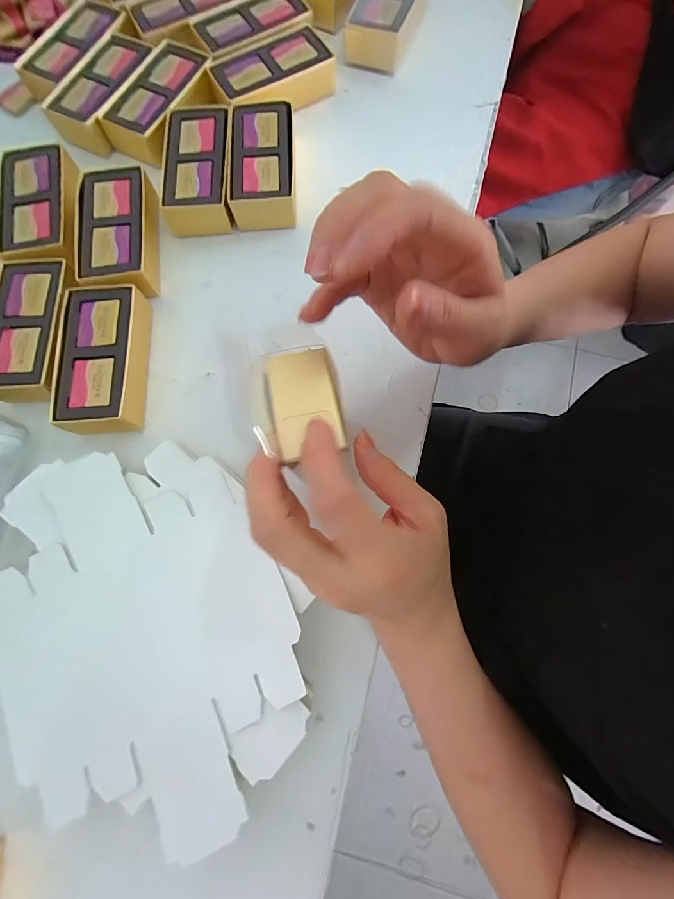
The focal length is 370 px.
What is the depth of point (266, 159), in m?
0.334
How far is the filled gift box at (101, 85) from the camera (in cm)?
37.3
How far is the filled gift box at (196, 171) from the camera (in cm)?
34.6
